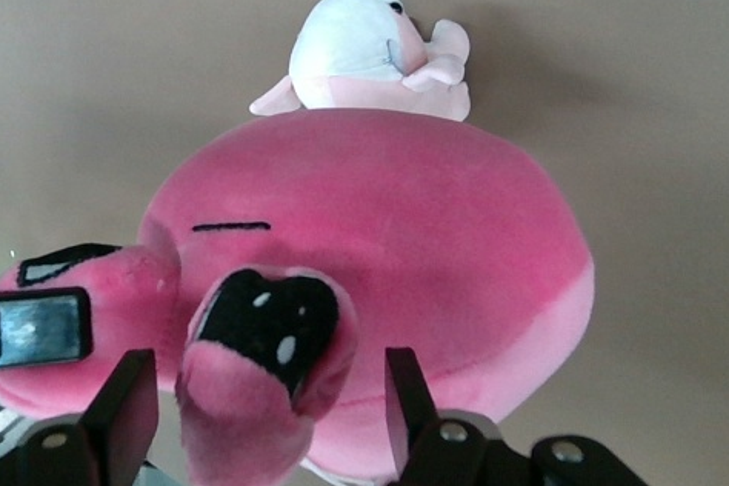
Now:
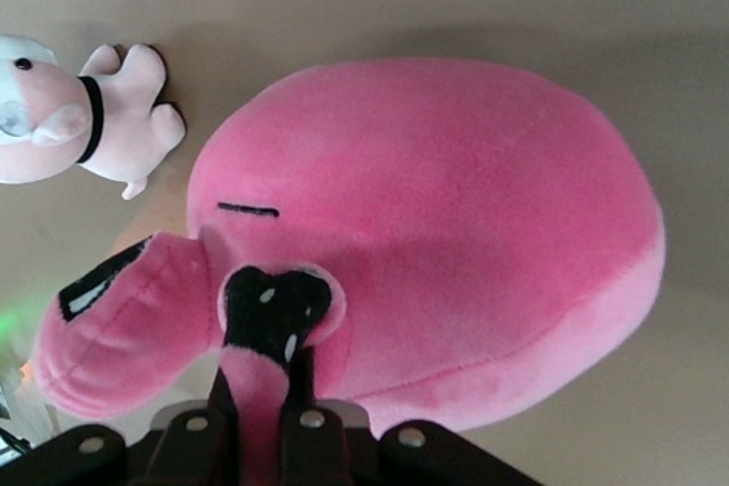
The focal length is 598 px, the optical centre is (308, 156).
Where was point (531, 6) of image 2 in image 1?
out of view
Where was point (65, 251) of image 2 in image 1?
hidden
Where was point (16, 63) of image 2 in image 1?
[391, 6]
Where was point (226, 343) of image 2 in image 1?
on the gripper
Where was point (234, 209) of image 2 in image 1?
moved
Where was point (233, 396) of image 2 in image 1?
on the gripper
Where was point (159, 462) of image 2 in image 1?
on the gripper
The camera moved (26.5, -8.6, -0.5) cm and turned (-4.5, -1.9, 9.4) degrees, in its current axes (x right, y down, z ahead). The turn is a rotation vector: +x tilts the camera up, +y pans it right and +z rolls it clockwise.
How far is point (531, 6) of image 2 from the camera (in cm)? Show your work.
Same point in image 1: out of view, so can't triangulate
Estimated depth ≈ 34.6 cm
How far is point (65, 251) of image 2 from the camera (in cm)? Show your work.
Same point in image 1: hidden, so can't triangulate
Estimated depth ≈ 75.2 cm
